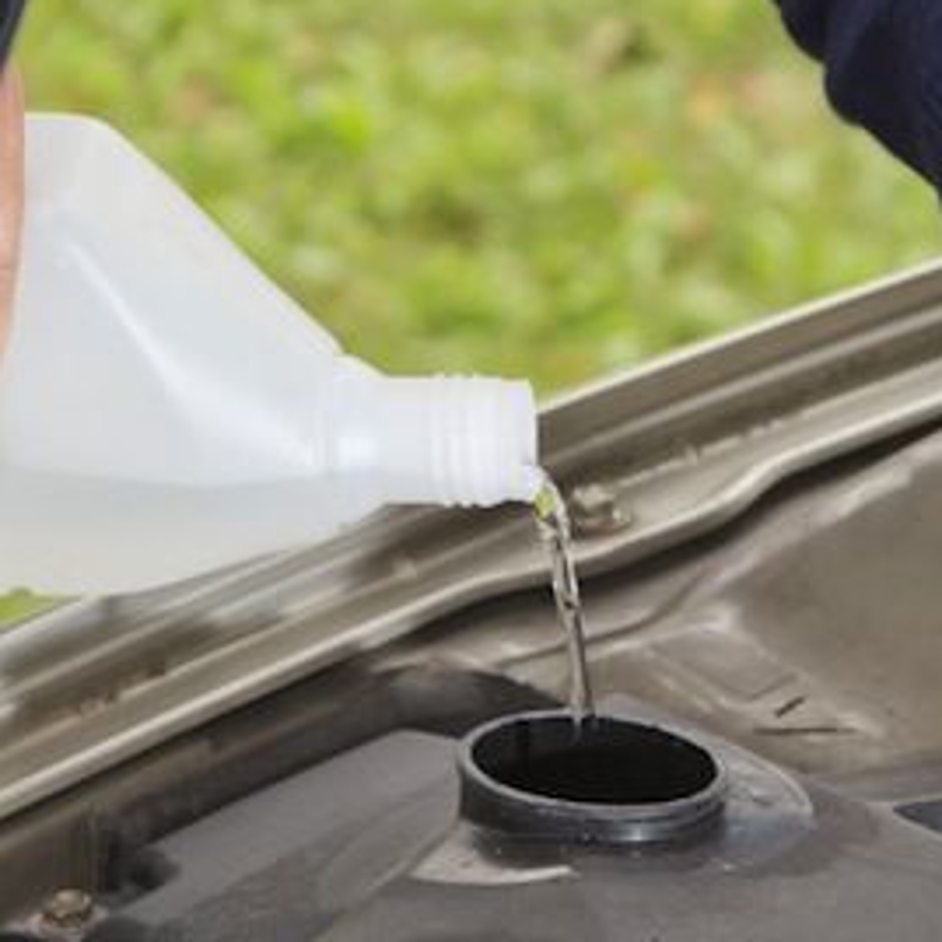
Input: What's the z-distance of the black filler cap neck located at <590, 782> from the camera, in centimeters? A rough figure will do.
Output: about 121 centimeters
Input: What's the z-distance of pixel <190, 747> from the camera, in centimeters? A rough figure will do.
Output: about 131 centimeters
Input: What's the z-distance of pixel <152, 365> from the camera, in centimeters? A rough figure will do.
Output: about 122 centimeters
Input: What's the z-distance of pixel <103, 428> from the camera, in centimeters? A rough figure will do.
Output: about 123 centimeters
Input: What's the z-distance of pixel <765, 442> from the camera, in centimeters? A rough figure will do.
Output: about 144 centimeters
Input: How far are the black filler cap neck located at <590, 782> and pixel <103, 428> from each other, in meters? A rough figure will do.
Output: about 0.13 meters
